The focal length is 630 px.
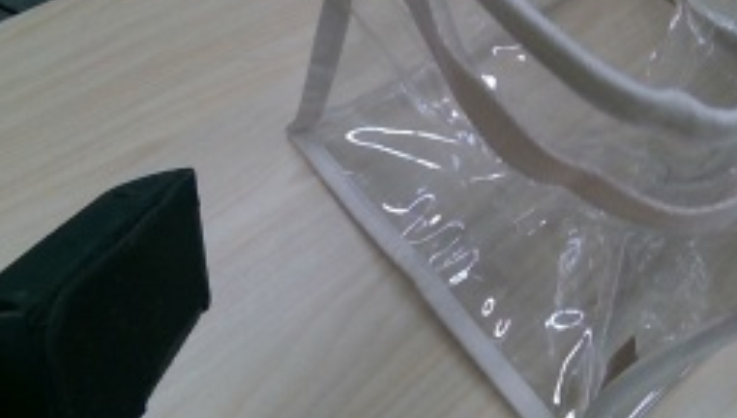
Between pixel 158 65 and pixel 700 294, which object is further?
pixel 158 65

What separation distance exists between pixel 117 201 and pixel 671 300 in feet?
0.86

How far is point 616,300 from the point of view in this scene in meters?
0.28

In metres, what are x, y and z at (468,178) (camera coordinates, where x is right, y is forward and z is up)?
(0.050, 0.305, 0.015)

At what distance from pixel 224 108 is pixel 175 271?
247mm

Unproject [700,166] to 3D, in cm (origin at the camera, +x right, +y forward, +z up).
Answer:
(16.7, 30.1, 2.1)

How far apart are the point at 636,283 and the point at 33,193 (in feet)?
0.92

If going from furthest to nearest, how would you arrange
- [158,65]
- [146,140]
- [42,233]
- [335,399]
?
[158,65] → [146,140] → [42,233] → [335,399]

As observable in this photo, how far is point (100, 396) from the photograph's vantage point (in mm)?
72

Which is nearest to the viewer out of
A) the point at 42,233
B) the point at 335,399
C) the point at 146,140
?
the point at 335,399

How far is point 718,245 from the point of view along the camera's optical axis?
0.951 feet

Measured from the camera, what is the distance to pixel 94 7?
352mm

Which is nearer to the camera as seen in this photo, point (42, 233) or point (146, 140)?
point (42, 233)

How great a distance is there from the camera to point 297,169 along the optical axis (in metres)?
0.31

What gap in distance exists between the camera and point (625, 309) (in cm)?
27.7

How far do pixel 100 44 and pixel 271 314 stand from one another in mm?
177

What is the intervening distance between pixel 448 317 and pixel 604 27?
200 millimetres

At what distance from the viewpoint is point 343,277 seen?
0.932ft

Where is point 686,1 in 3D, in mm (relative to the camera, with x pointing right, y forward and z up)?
(196, 362, 128)

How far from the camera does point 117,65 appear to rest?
0.33 m

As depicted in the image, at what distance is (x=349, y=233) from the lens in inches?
11.55

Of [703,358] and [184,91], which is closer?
[703,358]

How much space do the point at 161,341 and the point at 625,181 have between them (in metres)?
0.27
